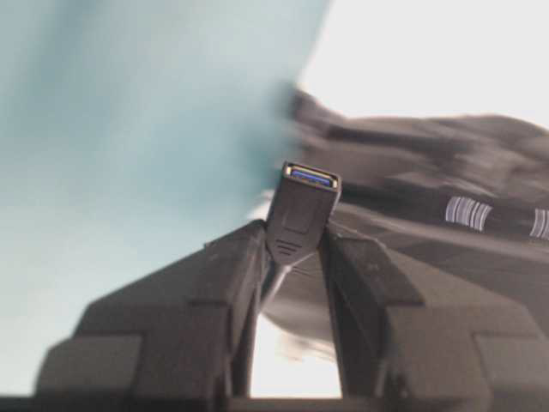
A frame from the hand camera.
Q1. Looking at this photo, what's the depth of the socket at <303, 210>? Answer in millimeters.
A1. 153 millimeters.

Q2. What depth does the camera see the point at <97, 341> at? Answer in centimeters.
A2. 7.3 centimeters.

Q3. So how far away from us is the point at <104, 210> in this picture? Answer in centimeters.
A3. 36.5 centimeters.

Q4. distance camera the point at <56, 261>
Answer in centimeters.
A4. 34.3 centimeters.

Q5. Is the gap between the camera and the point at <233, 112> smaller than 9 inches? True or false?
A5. False.

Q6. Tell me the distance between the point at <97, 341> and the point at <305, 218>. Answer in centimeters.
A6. 8.9 centimeters.

